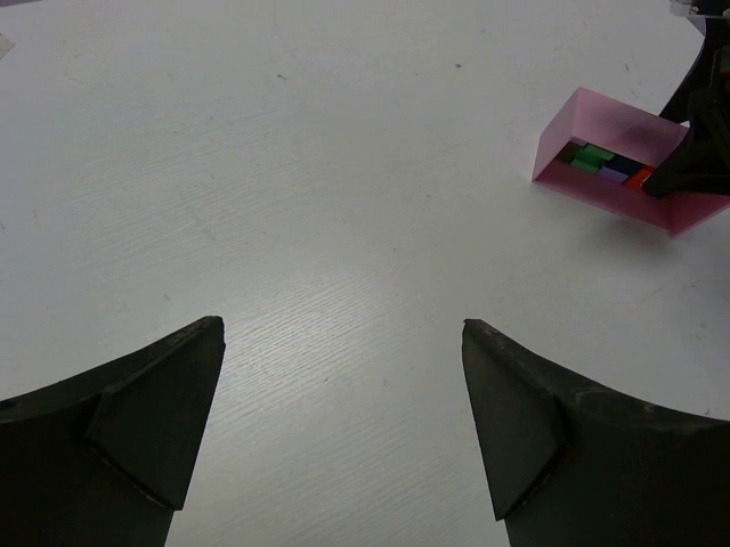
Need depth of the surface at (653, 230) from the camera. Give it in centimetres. 47.4 centimeters
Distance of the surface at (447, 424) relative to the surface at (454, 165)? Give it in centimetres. 25.5 centimeters
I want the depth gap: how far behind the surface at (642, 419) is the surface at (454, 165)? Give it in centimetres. 39.5 centimeters
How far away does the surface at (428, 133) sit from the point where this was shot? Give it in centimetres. 47.0 centimeters
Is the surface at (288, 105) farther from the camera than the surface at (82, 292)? yes
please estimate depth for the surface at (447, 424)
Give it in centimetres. 36.1 centimeters
